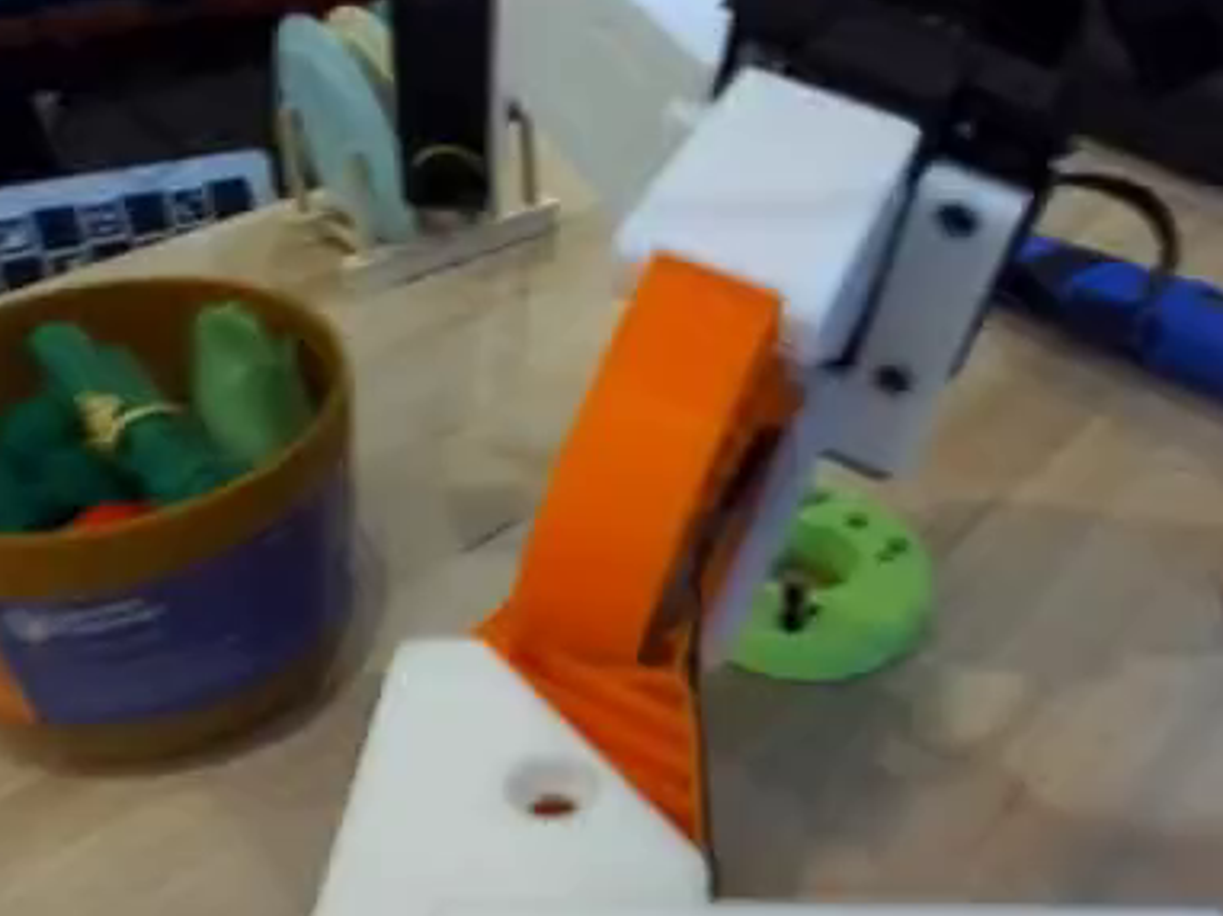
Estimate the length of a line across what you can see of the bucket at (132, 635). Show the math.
Real span ≈ 15.4 cm
Edge pixels: (86, 288), (98, 761)
Span in pixels = √((98 - 86)² + (761 - 288)²) = 473 px
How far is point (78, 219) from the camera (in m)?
1.422
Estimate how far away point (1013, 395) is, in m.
0.539
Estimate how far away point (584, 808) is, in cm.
11.2
